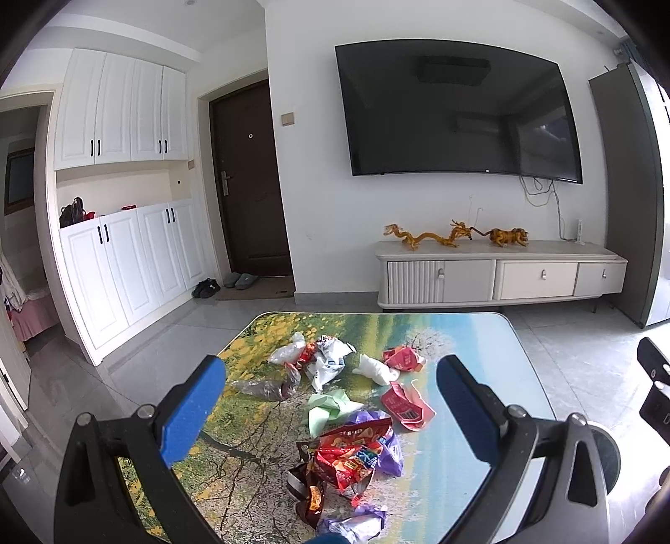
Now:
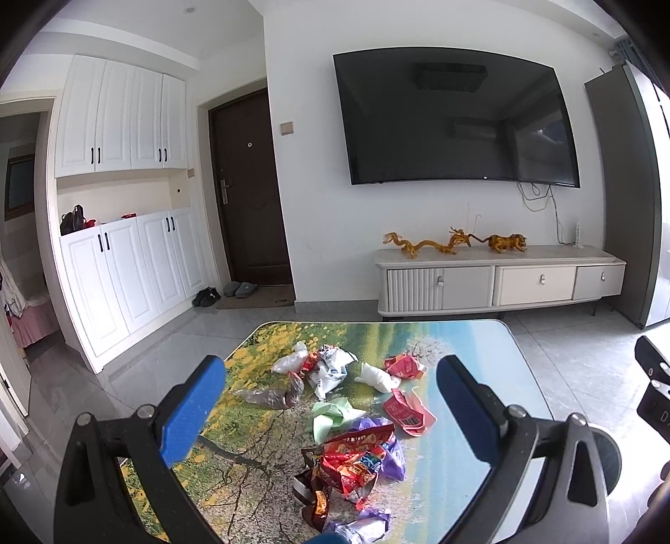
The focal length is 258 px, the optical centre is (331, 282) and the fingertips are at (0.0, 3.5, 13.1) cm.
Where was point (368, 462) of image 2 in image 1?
[364, 457]
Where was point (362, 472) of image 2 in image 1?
[358, 467]
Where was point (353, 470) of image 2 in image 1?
[349, 465]
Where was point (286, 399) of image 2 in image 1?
[282, 391]
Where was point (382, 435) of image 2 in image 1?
[380, 429]
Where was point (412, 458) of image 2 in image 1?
[410, 453]
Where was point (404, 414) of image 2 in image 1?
[403, 408]
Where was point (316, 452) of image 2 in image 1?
[311, 446]
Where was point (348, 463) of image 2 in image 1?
[343, 458]
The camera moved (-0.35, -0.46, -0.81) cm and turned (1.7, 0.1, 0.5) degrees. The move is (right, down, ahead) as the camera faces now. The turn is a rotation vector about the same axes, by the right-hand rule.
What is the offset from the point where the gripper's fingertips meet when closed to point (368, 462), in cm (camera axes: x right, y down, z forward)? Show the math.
Same point in image 1: (364, 457)
Lens distortion: too large to triangulate
Depth: about 20.2 cm
Right of the camera: about 3.6 cm
Down from the camera: about 17.3 cm
Offset = (right, down, depth) - fingertips = (3.6, 17.3, 20.2) - (0.0, 3.5, 13.1) = (3.6, 13.8, 7.1) cm
Would the fingertips close on that exact spot? no
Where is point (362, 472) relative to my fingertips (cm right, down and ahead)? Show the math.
Same point in image 1: (358, 467)
Lens distortion: too large to triangulate
Depth: about 19.8 cm
Right of the camera: about 3.0 cm
Down from the camera: about 18.4 cm
Offset = (right, down, depth) - fingertips = (3.0, 18.4, 19.8) - (0.0, 3.5, 13.1) = (3.0, 14.9, 6.7) cm
Would the fingertips close on that exact spot? no
